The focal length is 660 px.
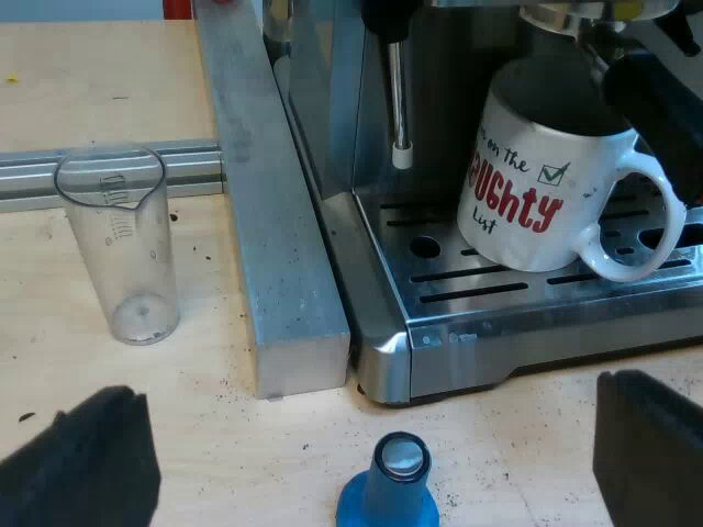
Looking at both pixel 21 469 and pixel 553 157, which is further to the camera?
pixel 553 157

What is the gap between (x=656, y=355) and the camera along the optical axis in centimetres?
42.8

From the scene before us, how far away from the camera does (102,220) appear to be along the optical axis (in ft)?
1.069

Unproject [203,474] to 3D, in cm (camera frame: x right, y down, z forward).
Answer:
(-8.0, 10.0, 34.2)

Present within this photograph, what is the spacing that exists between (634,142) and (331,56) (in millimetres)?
165

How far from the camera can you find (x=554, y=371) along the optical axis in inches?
16.16

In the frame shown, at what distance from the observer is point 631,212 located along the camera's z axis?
1.436ft

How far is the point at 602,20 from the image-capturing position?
0.277 m

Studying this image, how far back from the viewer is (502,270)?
0.390m

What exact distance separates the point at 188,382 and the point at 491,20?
261mm

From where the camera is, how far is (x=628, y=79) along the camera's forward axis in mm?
274

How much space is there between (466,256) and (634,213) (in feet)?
0.419

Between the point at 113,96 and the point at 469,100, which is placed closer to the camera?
the point at 469,100

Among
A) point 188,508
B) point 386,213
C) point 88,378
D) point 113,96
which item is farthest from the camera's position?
point 113,96

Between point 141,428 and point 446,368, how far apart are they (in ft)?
0.869

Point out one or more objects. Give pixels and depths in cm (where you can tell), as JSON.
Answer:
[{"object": "white mug", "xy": [538, 186], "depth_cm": 34.4}, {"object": "blue tamper", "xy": [391, 490], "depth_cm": 28.1}, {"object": "steam wand", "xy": [399, 99], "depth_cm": 38.0}, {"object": "aluminium beam", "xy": [264, 220], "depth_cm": 39.9}, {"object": "clear measuring glass", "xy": [119, 247]}, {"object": "espresso machine", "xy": [330, 89], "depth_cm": 38.1}]

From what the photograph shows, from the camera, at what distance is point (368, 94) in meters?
0.384

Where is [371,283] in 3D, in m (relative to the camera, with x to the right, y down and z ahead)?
(0.006, 0.002, 0.372)
